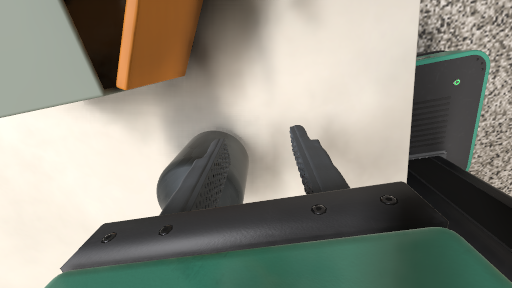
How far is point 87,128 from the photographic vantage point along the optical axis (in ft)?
0.909

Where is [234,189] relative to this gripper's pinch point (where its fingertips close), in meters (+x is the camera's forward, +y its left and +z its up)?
(0.011, 0.023, -0.041)

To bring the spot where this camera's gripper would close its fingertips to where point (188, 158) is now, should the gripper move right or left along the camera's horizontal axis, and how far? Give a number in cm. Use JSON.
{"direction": "left", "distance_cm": 6.4}

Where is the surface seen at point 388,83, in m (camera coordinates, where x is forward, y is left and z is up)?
(0.240, -0.149, 0.068)

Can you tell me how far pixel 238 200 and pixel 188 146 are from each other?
0.261 ft

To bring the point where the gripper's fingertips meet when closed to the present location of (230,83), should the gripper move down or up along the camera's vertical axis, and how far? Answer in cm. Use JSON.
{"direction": "up", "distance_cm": 7.1}

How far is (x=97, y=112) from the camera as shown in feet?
0.879

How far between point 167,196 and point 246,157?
0.335ft

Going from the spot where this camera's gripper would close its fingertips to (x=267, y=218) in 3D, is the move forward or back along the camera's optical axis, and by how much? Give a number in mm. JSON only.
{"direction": "back", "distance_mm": 119}

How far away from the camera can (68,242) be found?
35.7cm

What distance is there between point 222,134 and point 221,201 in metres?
0.091

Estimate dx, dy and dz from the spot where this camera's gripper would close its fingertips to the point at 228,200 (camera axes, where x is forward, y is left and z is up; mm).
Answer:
(9, 28, -51)

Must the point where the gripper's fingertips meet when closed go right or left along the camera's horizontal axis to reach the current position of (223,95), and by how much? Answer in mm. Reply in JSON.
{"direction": "left", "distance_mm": 41}

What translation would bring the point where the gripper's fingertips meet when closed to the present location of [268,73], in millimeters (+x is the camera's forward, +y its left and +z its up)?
(56, -11, 81)

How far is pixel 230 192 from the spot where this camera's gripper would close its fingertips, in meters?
0.051

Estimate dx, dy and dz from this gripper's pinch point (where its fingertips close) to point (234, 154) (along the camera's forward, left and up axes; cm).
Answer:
(4.4, 2.6, -1.1)

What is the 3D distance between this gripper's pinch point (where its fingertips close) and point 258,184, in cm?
12.6

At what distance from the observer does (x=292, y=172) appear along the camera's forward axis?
0.289 meters

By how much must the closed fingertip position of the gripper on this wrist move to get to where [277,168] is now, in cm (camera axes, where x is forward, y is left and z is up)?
(10.2, -2.6, -3.2)

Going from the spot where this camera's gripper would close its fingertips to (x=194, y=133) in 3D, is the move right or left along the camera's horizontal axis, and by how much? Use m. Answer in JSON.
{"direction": "left", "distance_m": 0.081}
